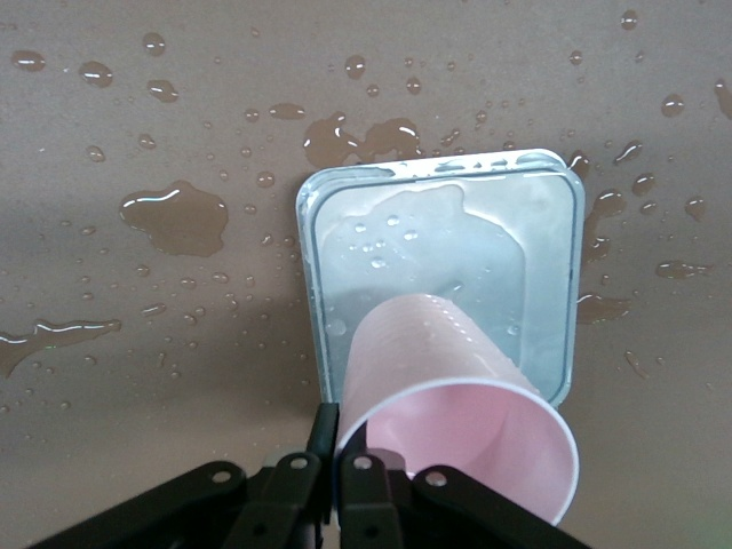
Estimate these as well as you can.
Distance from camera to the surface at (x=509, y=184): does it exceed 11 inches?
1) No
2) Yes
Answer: 1
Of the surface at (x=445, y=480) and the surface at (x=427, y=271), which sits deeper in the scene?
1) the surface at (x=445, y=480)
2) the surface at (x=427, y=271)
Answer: 2
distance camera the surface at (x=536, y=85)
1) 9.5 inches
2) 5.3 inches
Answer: 1
